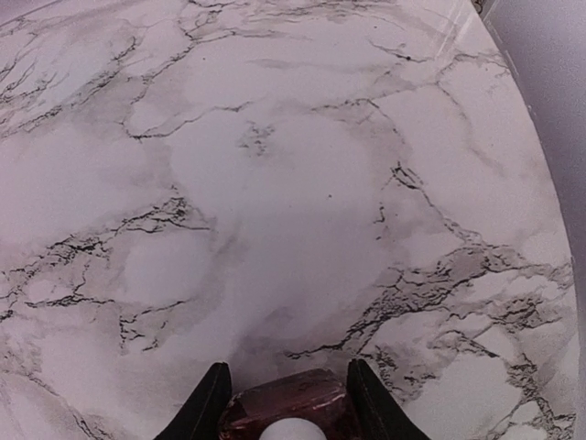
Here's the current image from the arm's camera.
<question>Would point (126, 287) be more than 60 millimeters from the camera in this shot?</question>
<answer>Yes</answer>
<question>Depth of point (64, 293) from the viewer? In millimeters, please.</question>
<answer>Roughly 103 millimeters</answer>
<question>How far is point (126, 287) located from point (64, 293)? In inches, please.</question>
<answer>Roughly 1.2 inches</answer>
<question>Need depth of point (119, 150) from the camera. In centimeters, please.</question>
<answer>Roughly 12.1 centimeters</answer>
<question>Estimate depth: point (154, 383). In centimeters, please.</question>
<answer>Roughly 9.5 centimeters</answer>
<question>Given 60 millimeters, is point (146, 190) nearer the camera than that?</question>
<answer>No</answer>
